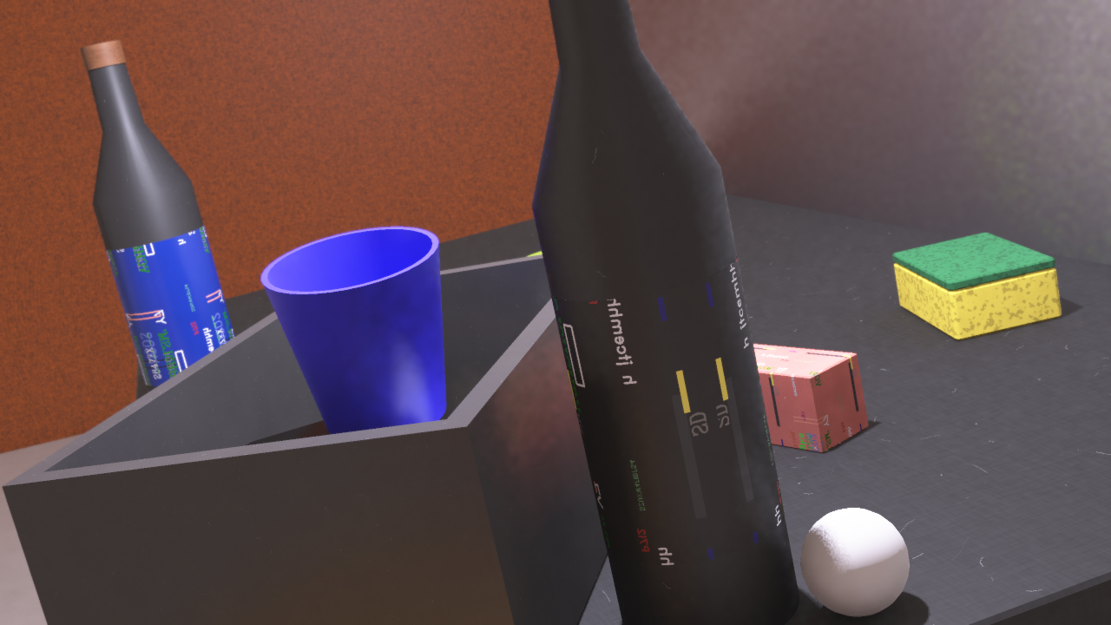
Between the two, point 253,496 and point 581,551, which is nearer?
point 253,496

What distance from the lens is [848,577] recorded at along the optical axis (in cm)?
50.8

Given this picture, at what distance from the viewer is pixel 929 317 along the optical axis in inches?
34.75

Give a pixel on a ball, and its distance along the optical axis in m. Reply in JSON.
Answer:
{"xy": [855, 562], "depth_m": 0.508}

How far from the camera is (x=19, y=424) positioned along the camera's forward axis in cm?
367.9

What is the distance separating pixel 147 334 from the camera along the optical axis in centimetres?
100.8

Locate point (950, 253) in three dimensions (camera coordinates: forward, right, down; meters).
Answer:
(0.898, 0.271, -0.040)

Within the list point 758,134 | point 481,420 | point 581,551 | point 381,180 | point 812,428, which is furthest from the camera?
point 381,180

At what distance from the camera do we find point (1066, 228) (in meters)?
0.970

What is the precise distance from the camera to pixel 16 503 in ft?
1.733

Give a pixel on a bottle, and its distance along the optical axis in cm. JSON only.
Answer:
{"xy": [152, 231], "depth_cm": 98.8}

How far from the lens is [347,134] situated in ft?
11.972

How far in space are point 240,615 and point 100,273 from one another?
10.886 feet

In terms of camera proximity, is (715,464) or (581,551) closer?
(715,464)

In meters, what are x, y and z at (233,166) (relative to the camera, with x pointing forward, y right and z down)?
(3.622, -0.888, -0.404)

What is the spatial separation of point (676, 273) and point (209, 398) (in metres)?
0.288

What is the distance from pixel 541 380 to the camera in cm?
57.1

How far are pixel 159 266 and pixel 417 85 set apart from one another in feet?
8.933

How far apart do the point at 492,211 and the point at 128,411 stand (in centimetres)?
316.3
